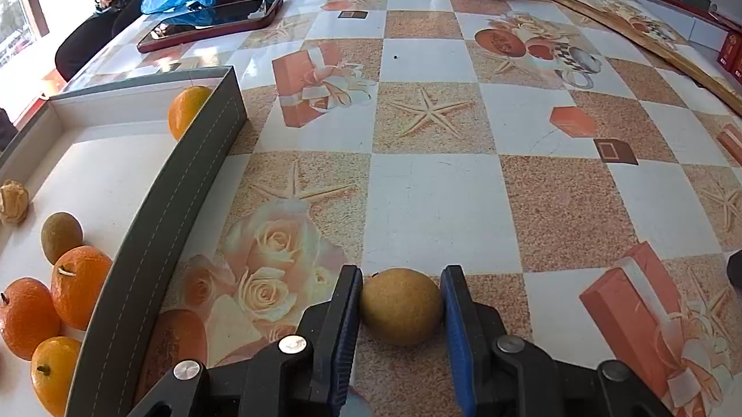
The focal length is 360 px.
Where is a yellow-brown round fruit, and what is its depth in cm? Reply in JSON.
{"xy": [400, 301], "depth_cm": 10.1}
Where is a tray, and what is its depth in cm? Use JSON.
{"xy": [98, 156], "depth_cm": 17.4}
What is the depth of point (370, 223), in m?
0.146
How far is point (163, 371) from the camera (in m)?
0.099
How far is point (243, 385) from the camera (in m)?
0.060
